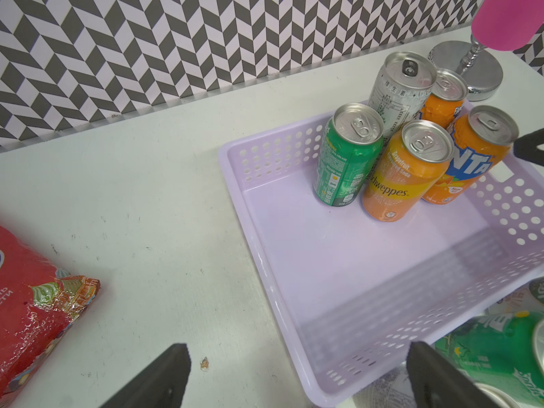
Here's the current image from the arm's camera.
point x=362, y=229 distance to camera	0.310 m
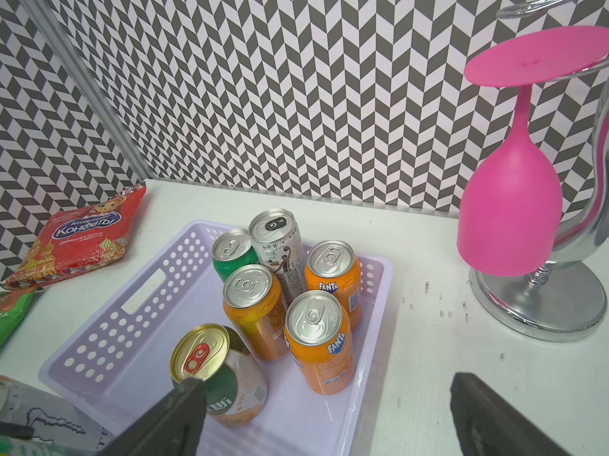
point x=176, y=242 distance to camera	0.425 m
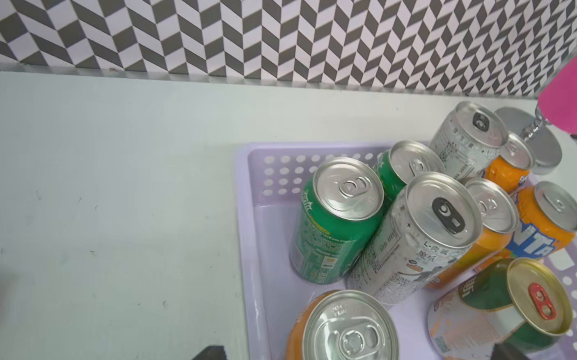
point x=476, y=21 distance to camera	0.442 m
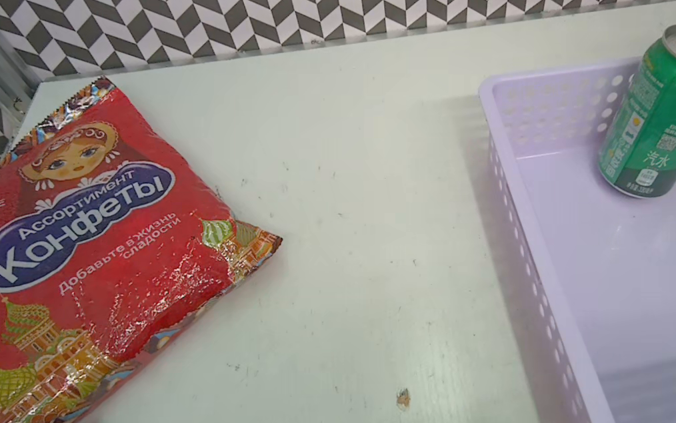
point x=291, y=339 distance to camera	0.330 m
